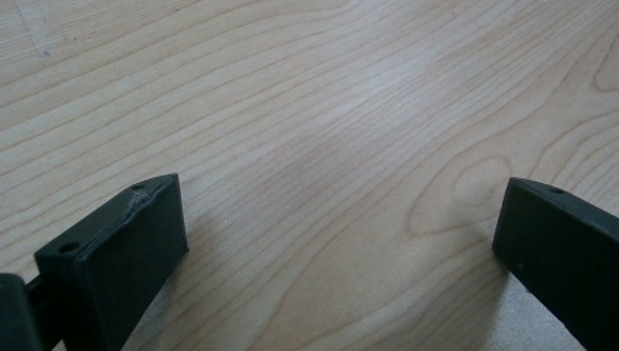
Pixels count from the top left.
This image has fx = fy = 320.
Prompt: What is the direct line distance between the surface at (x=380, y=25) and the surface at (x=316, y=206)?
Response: 8.6 cm or so.

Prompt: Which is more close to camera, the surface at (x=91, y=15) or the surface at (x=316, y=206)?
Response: It's the surface at (x=316, y=206).

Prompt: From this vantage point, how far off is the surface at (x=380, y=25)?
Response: Around 13.5 cm.

